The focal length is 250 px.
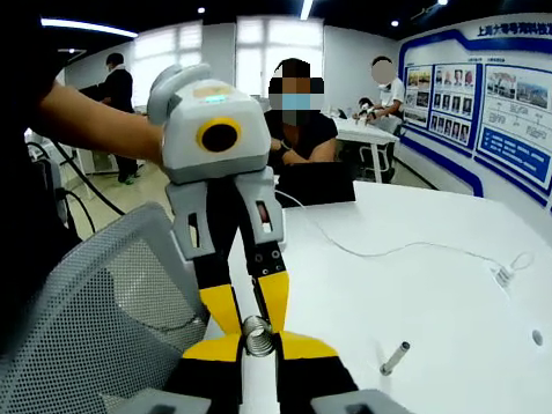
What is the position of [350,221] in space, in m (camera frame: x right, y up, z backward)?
(0.175, -0.033, -0.555)

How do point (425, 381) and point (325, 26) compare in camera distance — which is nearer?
point (425, 381)

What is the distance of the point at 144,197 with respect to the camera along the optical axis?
7.807ft

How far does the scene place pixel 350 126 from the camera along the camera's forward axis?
230.3 centimetres

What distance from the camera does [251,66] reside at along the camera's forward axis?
399.2 cm

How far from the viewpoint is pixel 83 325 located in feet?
0.526

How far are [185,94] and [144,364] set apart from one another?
11.06 inches

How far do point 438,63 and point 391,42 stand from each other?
61.27 inches

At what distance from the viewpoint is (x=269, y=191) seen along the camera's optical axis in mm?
181

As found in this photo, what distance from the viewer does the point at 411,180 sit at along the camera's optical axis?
3.404 m

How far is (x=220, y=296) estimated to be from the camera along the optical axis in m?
0.142

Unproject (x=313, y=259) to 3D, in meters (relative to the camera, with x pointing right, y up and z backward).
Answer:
(0.066, -0.093, -0.424)

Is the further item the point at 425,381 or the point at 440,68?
the point at 440,68

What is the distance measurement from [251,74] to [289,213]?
430.7cm

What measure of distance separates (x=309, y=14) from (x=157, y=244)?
4904mm

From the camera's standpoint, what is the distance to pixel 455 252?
44.8cm

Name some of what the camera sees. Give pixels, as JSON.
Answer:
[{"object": "mesh chair", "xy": [83, 338]}]

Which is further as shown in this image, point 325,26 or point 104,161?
point 325,26
